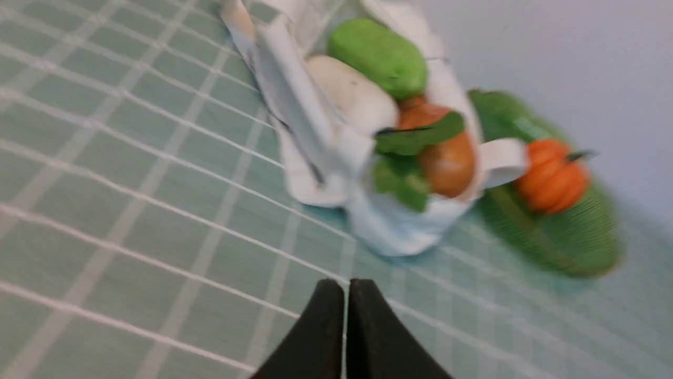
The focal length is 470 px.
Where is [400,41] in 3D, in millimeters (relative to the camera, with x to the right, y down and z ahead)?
(51, -125, 387)

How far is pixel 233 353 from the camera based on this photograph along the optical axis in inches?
9.48

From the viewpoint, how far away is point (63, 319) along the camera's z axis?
0.204 metres

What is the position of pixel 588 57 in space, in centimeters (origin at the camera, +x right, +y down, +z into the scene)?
(30.4, -16.9, 58.2)

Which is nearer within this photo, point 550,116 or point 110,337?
point 110,337

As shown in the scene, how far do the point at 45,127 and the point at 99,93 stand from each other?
0.047 meters

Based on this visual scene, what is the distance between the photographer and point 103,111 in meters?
0.294

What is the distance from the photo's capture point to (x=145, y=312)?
0.742ft

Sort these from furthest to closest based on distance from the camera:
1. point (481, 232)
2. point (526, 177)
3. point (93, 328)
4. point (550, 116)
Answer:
point (550, 116), point (526, 177), point (481, 232), point (93, 328)

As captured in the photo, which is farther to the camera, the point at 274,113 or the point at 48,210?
the point at 274,113

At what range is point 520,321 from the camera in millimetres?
420

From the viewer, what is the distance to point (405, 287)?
0.351 meters

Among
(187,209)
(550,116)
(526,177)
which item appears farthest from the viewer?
(550,116)

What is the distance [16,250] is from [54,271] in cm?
1.8

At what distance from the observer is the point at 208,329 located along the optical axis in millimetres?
240

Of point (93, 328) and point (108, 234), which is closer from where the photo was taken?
point (93, 328)

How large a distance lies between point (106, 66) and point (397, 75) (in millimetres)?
209

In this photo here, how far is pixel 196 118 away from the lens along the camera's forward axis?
0.334 metres

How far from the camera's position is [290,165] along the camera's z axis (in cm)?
35.1

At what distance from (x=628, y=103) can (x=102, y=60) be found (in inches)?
24.18

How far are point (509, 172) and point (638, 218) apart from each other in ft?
1.578

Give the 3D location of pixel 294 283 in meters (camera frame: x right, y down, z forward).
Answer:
(-0.027, 0.054, 0.291)

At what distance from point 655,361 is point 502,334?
0.267 metres
